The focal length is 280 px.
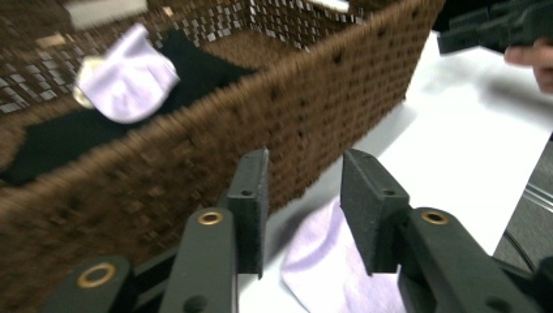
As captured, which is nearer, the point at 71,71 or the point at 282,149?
the point at 282,149

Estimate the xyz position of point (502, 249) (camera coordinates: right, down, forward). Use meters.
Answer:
(0.738, 0.305, 0.909)

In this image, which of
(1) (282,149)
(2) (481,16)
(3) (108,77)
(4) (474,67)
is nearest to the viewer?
(1) (282,149)

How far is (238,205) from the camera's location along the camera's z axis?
0.243 ft

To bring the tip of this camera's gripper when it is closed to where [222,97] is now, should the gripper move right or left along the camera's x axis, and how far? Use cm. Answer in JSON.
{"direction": "left", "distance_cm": 3.2}

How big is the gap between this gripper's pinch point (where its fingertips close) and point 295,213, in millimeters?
115

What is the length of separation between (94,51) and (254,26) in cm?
21.8

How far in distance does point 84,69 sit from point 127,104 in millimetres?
83

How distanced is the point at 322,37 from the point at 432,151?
18.5cm

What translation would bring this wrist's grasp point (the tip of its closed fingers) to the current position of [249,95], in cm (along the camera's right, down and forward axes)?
(-2.2, -3.3, 1.1)

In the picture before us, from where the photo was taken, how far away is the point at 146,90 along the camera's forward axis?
25.2 centimetres

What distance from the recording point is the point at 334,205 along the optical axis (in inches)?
8.56

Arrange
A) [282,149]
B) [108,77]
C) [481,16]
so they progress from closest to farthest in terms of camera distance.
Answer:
[282,149], [108,77], [481,16]

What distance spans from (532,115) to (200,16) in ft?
1.352

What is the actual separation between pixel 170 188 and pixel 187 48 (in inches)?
8.40

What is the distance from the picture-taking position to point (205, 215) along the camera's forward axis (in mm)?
71

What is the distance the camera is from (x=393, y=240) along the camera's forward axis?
0.076 metres

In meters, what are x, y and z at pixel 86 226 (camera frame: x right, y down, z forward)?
(-0.067, 0.025, 0.100)

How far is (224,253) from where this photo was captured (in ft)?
0.190

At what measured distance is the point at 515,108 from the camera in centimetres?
32.4

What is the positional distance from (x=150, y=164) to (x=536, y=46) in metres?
0.371

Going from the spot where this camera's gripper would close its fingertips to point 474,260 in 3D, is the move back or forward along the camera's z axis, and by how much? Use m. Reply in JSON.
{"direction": "back", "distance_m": 0.058}

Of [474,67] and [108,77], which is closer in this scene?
[108,77]

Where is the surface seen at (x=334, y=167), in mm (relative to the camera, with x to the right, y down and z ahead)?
(53, 10, 254)

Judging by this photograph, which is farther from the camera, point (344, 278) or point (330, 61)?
point (344, 278)

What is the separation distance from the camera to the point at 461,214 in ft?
0.733

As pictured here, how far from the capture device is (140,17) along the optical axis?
1.019 feet
